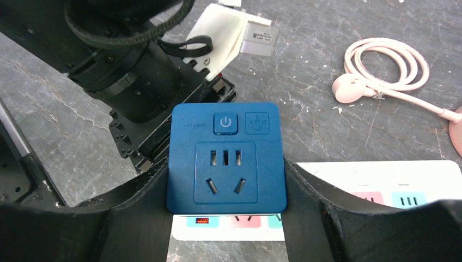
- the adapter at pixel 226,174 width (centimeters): 6
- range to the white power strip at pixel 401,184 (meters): 0.24
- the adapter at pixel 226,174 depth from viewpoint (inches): 5
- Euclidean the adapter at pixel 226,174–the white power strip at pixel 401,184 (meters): 0.22
